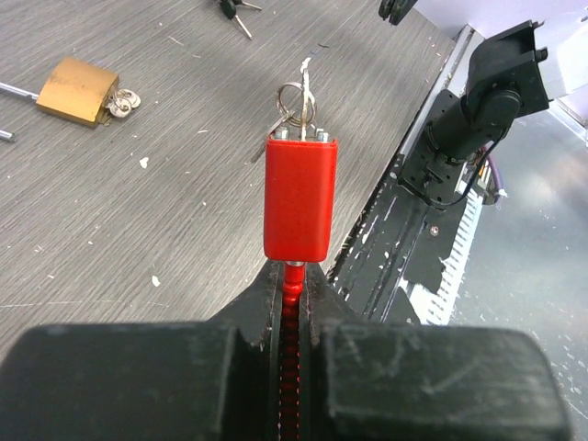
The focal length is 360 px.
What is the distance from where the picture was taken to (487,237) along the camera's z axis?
437 mm

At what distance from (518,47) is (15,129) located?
451mm

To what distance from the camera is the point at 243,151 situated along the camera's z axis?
0.357m

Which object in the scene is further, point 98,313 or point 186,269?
point 186,269

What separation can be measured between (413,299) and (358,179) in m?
0.139

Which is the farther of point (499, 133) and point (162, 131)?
point (499, 133)

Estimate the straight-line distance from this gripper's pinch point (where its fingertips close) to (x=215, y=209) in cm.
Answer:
18.8

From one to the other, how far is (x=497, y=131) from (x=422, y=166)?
8.7 centimetres

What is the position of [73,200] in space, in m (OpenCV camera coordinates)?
(-0.173, -0.017, 0.280)

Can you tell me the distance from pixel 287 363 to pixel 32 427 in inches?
2.74

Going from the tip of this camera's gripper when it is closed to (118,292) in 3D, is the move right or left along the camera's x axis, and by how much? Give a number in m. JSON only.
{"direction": "left", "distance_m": 0.129}

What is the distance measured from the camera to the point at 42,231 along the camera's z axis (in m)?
0.264

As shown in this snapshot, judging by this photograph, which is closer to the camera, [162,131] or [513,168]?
[162,131]

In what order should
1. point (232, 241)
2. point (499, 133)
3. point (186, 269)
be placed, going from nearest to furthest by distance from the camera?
point (186, 269) < point (232, 241) < point (499, 133)

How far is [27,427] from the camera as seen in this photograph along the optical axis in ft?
0.095

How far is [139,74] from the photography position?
346 millimetres

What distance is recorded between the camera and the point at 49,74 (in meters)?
0.312

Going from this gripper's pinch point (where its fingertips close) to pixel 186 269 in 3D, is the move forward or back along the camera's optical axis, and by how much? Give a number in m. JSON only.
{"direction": "forward", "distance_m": 0.144}

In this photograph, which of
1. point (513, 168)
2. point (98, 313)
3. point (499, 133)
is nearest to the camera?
point (98, 313)

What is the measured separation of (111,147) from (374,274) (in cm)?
26.8

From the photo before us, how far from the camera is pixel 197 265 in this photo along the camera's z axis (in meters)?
0.297

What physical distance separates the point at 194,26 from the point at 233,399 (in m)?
0.439

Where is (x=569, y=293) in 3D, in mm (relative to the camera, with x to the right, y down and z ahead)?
(349, 91, 452)

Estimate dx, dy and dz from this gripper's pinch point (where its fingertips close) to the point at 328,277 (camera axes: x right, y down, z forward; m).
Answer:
(0.035, 0.035, 0.195)

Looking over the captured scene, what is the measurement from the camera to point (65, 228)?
0.889 feet

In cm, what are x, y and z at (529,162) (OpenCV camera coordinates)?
(35.4, -9.0, 53.7)

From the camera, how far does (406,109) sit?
0.478m
